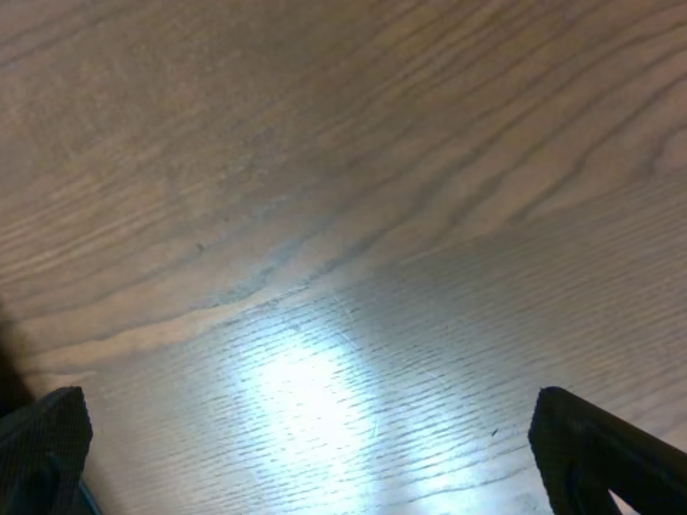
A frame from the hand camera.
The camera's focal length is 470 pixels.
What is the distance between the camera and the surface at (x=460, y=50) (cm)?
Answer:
approx. 24.5 centimeters
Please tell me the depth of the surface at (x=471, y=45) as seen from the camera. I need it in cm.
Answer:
approx. 24.4 centimeters
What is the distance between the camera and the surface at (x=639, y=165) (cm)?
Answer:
approx. 25.9 centimeters
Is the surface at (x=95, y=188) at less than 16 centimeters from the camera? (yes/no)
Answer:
no
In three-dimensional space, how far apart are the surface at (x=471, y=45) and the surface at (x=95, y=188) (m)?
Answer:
approx. 0.228 meters
